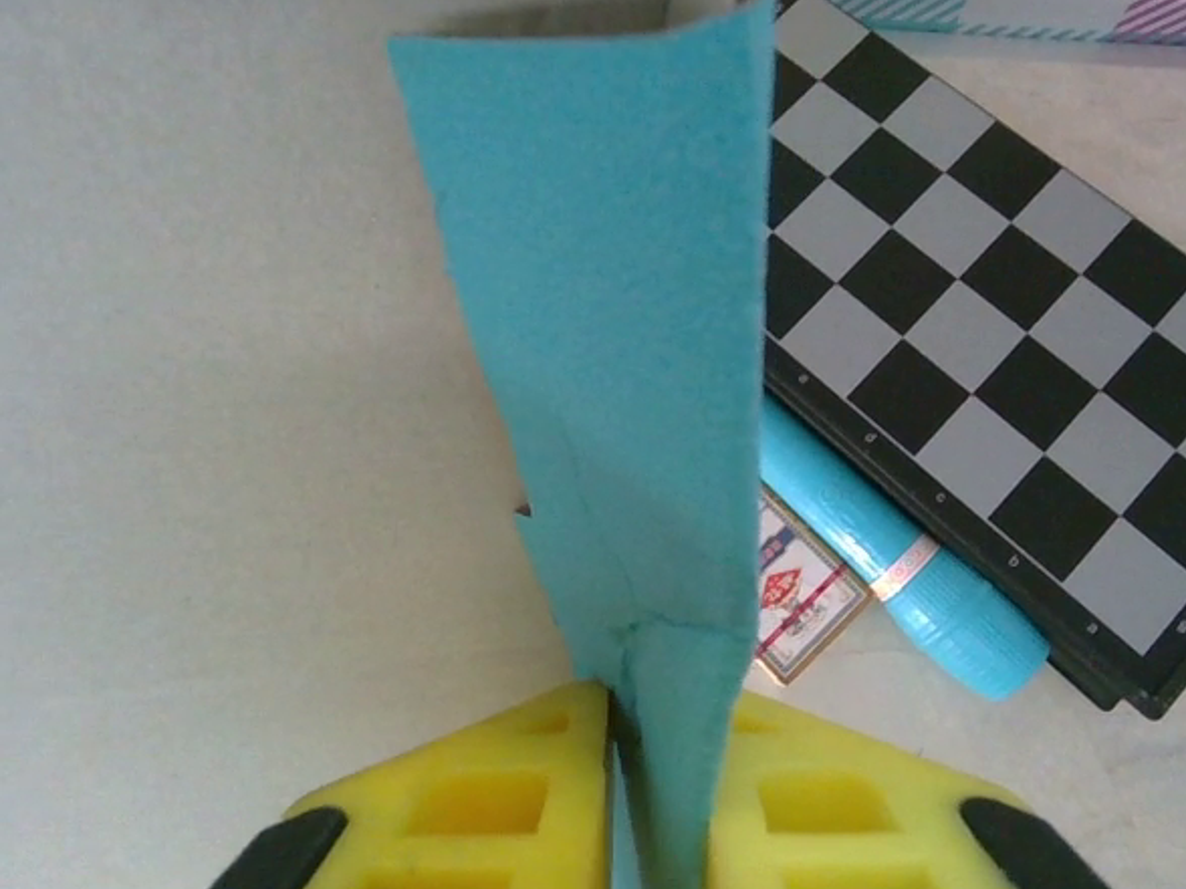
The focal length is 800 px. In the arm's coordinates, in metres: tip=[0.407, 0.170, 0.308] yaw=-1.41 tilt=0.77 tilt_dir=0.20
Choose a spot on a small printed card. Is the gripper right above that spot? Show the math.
Small printed card: at (813, 591)
Where the gripper would land: (648, 720)
Error right in the picture ≈ 0.066 m
Error up in the picture ≈ 0.040 m
Picture right, in the arm's axes = (cos(yaw), sin(yaw)) = (cos(-1.41), sin(-1.41)) = (0.160, -0.987)
Picture up, in the arm's axes = (-sin(yaw), cos(yaw)) = (0.987, 0.160)
Move = error right × picture right + error up × picture up = 0.066 × (0.160, -0.987) + 0.040 × (0.987, 0.160) = (0.050, -0.059) m
New position = tip + move = (0.407, 0.170) + (0.050, -0.059) = (0.457, 0.111) m
Distance to move = √(0.050² + (-0.059)²) = 0.077 m
Lined up (within 0.02 m)? 0.077 ≥ 0.02, so no
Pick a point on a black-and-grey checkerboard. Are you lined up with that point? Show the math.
Black-and-grey checkerboard: at (1045, 379)
Where the gripper would land: (648, 720)
Error right in the picture ≈ 0.172 m
Error up in the picture ≈ 0.129 m
Picture right, in the arm's axes = (cos(yaw), sin(yaw)) = (cos(-1.41), sin(-1.41)) = (0.160, -0.987)
Picture up, in the arm's axes = (-sin(yaw), cos(yaw)) = (0.987, 0.160)
Move = error right × picture right + error up × picture up = 0.172 × (0.160, -0.987) + 0.129 × (0.987, 0.160) = (0.155, -0.149) m
New position = tip + move = (0.407, 0.170) + (0.155, -0.149) = (0.562, 0.021) m
Distance to move = √(0.155² + (-0.149)²) = 0.215 m
Lined up (within 0.02 m)? 0.215 ≥ 0.02, so no
